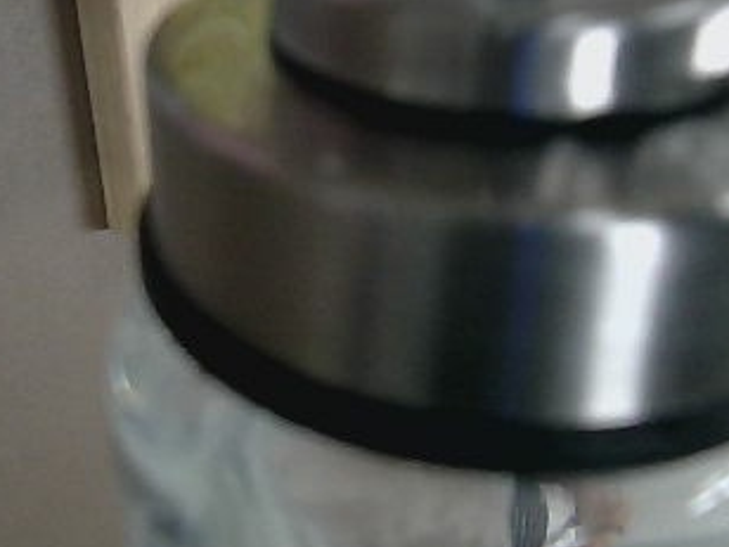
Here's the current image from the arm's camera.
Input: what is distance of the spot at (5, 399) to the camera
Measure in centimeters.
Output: Around 32.6cm.
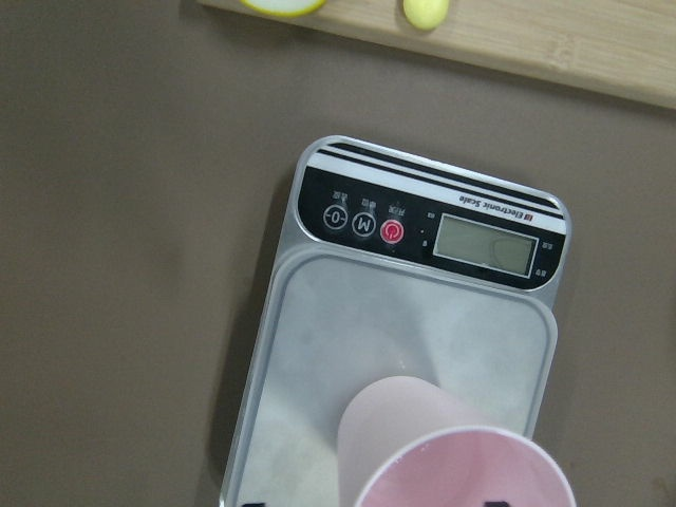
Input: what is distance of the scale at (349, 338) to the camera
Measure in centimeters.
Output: Around 22.8cm.
